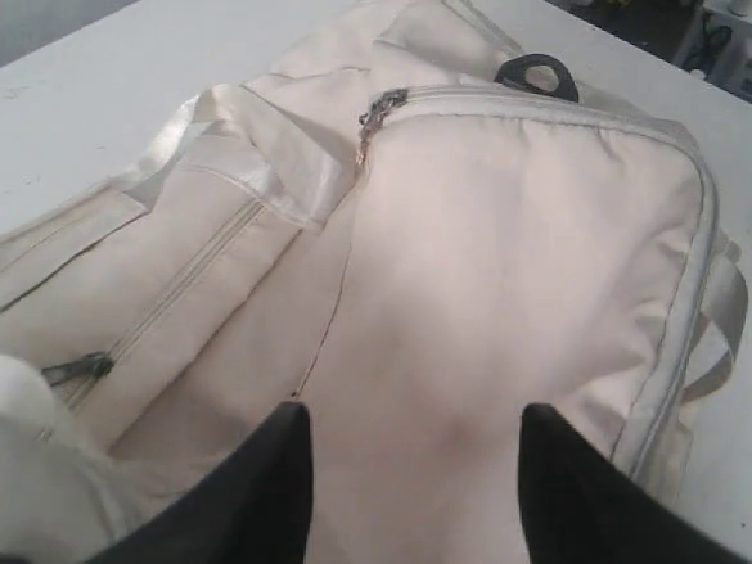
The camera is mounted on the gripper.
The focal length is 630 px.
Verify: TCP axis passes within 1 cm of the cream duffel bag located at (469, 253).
no

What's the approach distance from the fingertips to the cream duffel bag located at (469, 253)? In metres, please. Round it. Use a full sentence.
The gripper's remaining advance to be level with the cream duffel bag located at (469, 253) is 0.18 m.

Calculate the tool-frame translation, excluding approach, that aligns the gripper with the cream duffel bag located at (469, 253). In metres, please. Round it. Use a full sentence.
In the gripper's frame, pointing the fingers straight at the cream duffel bag located at (469, 253) calls for a shift of 0.03 m to the right and 0.02 m down.

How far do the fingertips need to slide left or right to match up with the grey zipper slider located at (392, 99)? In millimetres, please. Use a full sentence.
With respect to the gripper tips, the lateral displacement of the grey zipper slider located at (392, 99) is 10 mm to the left.

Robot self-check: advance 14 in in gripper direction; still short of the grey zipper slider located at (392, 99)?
no

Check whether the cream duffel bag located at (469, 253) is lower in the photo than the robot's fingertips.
No.

